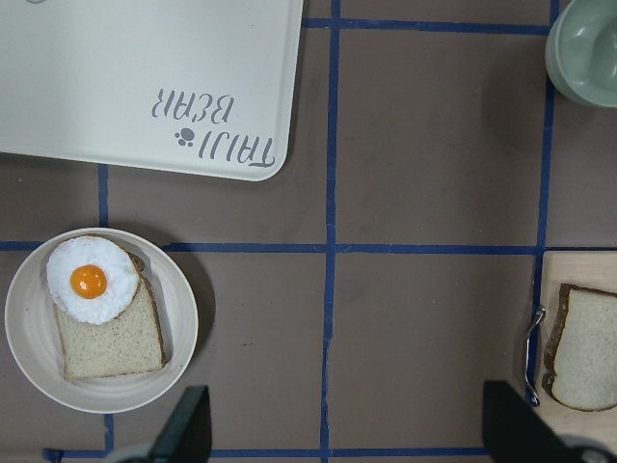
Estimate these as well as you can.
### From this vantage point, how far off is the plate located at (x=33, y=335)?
~48.1 centimeters

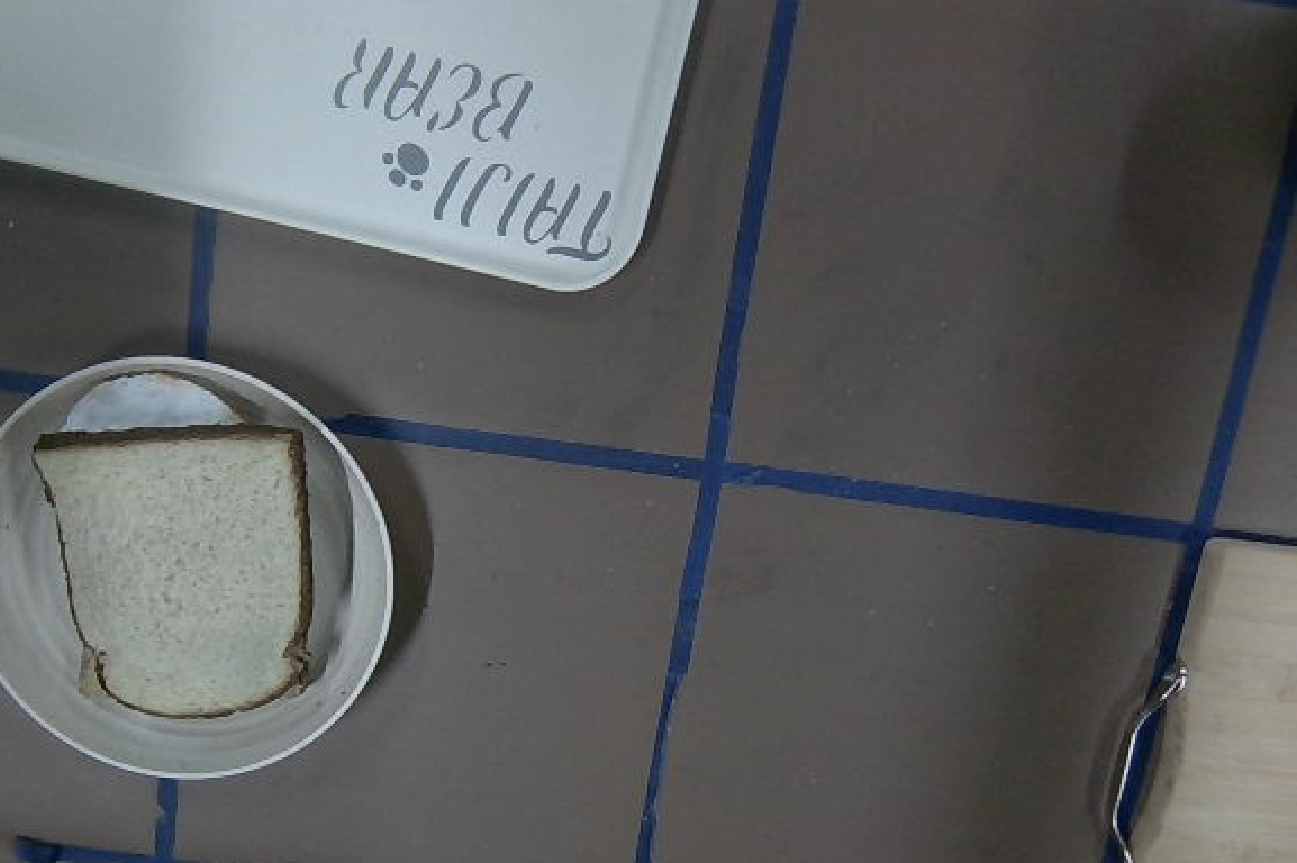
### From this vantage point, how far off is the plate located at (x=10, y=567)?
~49.5 centimeters

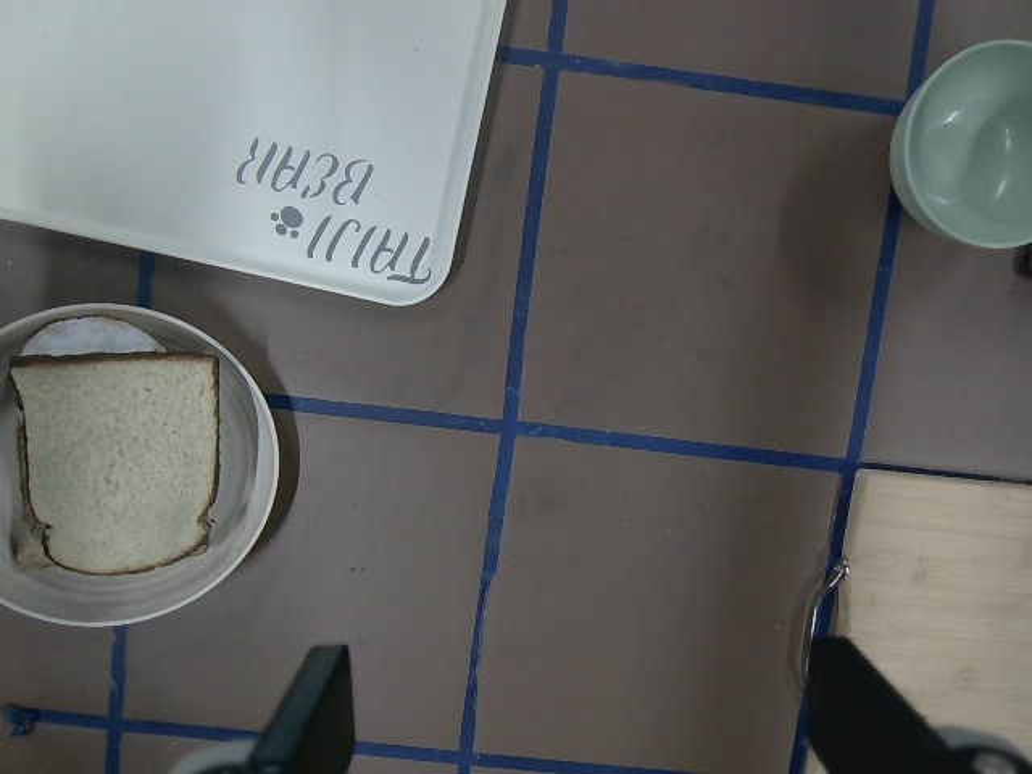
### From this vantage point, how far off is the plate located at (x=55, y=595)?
~49.3 centimeters

